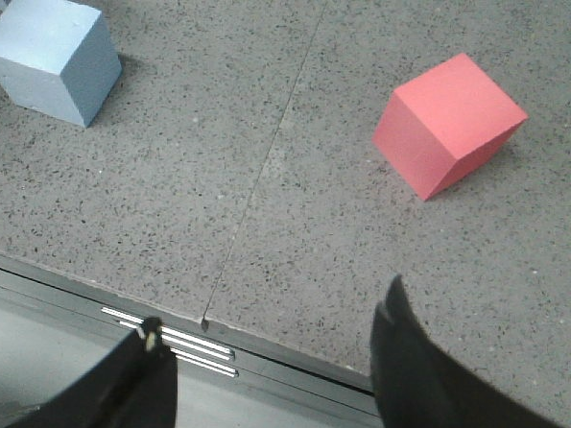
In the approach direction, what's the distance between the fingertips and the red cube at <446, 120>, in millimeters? 201 mm
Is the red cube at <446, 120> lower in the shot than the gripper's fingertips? No
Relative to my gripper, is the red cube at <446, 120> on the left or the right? Right
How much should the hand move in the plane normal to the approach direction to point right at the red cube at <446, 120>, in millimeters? Right by 111 mm / up by 25 mm
